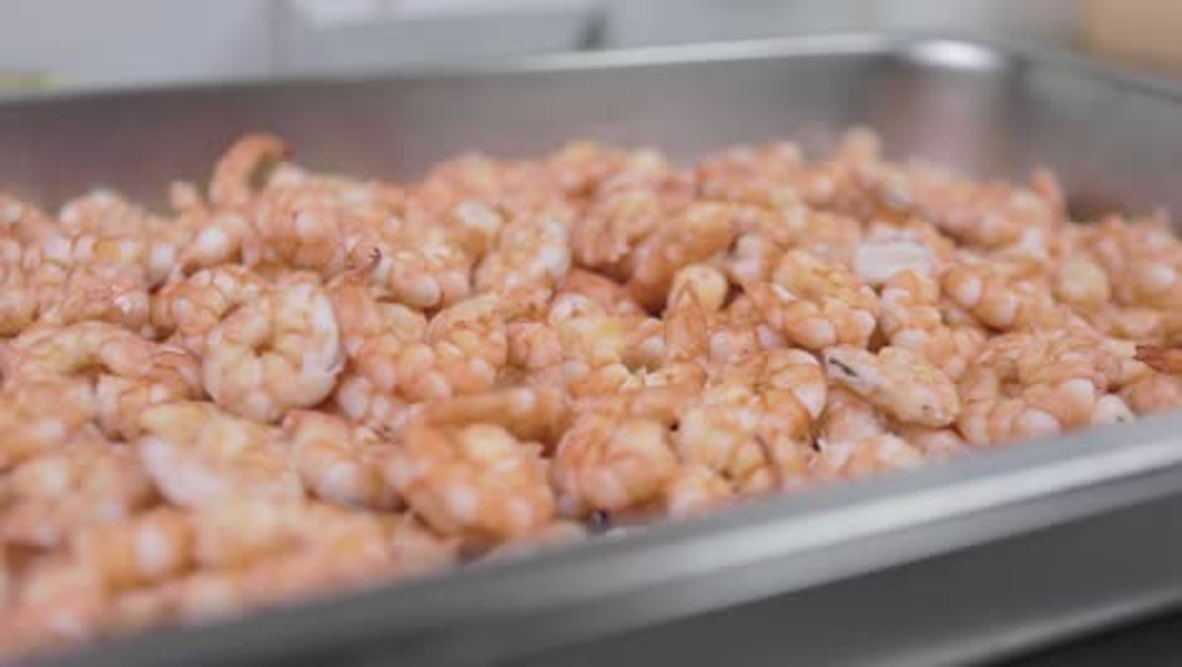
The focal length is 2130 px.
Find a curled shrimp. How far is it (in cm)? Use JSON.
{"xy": [473, 481], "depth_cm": 44.6}
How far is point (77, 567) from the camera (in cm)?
41.8
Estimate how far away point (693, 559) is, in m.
0.417
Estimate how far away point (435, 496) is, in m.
0.446
